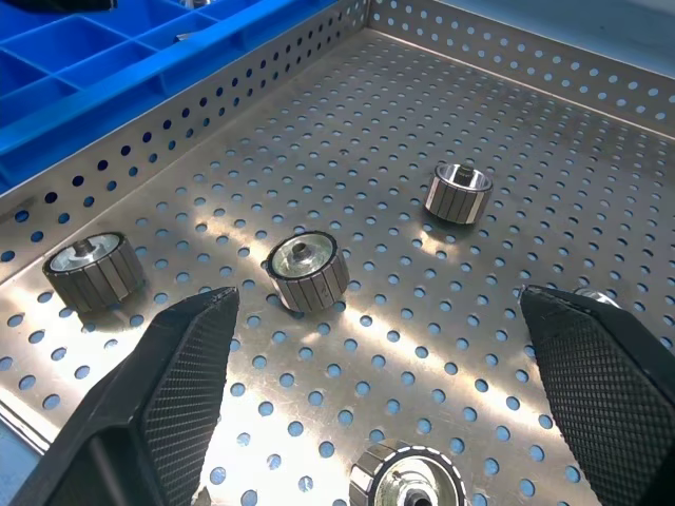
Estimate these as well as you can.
Input: Is the surface at (559, 274) or the surface at (196, 475) the nearer one?
1: the surface at (196, 475)
2: the surface at (559, 274)
Output: 1
Input: Is the surface at (335, 466) or the roller at (307, 270) the nearer one?
1: the surface at (335, 466)
2: the roller at (307, 270)
Output: 1
Input: Is the surface at (594, 123) or the surface at (565, 429) the nearer one?
1: the surface at (594, 123)
2: the surface at (565, 429)
Output: 2
